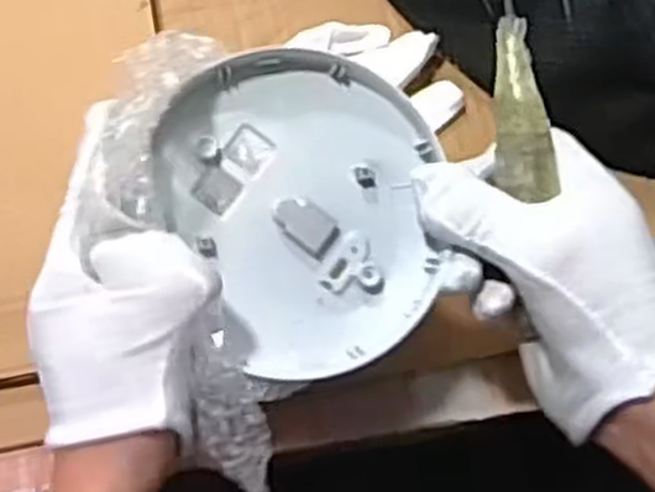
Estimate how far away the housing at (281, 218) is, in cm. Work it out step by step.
Edge pixels: (297, 50), (297, 387)
Real size ≈ 14.4 cm
Apparent size = 387 - 50 = 337 px
Focal length ≈ 960 px
Distance = focal length · real size / apparent size = 960 · 14.4 / 337 = 41.0 cm
